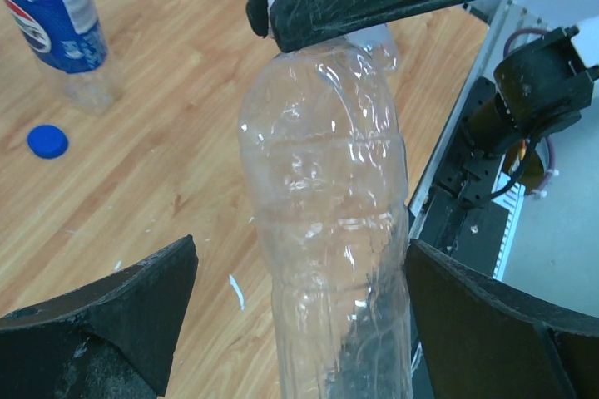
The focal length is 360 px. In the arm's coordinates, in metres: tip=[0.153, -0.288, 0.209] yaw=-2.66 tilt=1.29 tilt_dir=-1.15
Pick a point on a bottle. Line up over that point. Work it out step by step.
Bottle: pixel (58, 22)
Spot straight below the gripper: (300, 244)
Error right in the image ≈ -0.160 m
Error up in the image ≈ 0.171 m
Image right, in the arm's axes = (cos(yaw), sin(yaw)) = (cos(-2.66), sin(-2.66)) = (-0.886, -0.463)
Image up, in the arm's axes = (-sin(yaw), cos(yaw)) = (0.463, -0.886)
Move = error right × image right + error up × image up = -0.160 × (-0.886, -0.463) + 0.171 × (0.463, -0.886) = (0.221, -0.077) m
Goal = tip + move = (0.153, -0.288) + (0.221, -0.077) = (0.374, -0.365) m
Distance to move = √(0.221² + (-0.077)²) = 0.234 m
Lined up to begin with (within 0.02 m)? 0.234 ≥ 0.02, so no
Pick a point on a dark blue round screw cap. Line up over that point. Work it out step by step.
Dark blue round screw cap: pixel (47, 139)
Spot straight below the gripper: (300, 244)
Error right in the image ≈ -0.198 m
Error up in the image ≈ 0.134 m
Image right, in the arm's axes = (cos(yaw), sin(yaw)) = (cos(-2.66), sin(-2.66)) = (-0.886, -0.463)
Image up, in the arm's axes = (-sin(yaw), cos(yaw)) = (0.463, -0.886)
Move = error right × image right + error up × image up = -0.198 × (-0.886, -0.463) + 0.134 × (0.463, -0.886) = (0.237, -0.027) m
Goal = tip + move = (0.153, -0.288) + (0.237, -0.027) = (0.390, -0.315) m
Distance to move = √(0.237² + (-0.027)²) = 0.239 m
Lined up to begin with (within 0.02 m)? 0.239 ≥ 0.02, so no
